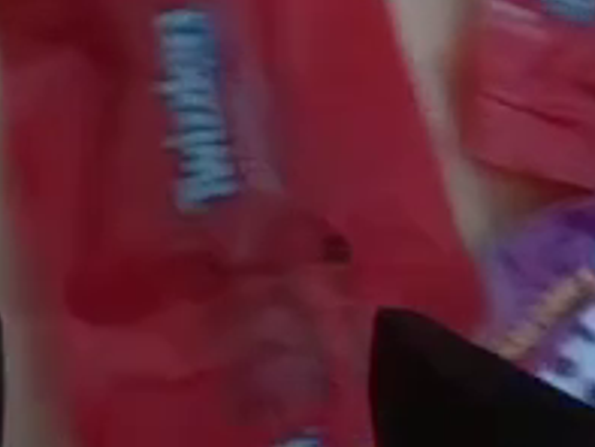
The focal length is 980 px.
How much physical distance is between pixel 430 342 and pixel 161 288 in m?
0.038

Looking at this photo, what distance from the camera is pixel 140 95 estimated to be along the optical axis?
125 mm

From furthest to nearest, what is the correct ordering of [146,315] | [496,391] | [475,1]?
[475,1] > [146,315] > [496,391]

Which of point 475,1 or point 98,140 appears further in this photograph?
point 475,1

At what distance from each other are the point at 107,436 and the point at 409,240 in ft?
0.155

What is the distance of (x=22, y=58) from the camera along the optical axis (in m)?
0.123

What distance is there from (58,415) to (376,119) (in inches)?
2.24

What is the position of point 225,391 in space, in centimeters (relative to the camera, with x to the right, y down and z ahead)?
(-0.9, 2.1, 12.6)

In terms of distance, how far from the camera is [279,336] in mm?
128

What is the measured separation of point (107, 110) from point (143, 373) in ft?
0.110

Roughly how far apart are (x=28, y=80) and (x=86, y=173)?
14mm

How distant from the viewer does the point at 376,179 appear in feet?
0.445

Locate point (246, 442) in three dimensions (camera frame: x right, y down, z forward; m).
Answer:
(-0.007, 0.027, 0.126)

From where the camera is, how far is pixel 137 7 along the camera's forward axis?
0.126m

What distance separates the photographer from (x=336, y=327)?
13.1cm

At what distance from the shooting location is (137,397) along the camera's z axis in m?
0.123

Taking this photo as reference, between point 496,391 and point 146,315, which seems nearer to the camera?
point 496,391

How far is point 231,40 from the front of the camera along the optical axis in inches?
5.09

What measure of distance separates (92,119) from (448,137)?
53 mm

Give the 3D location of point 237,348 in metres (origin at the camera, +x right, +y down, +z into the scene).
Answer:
(-0.008, 0.016, 0.127)

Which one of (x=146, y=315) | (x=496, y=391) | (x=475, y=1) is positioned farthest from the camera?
(x=475, y=1)

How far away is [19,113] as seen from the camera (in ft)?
0.402

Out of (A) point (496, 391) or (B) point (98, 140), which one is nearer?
(A) point (496, 391)
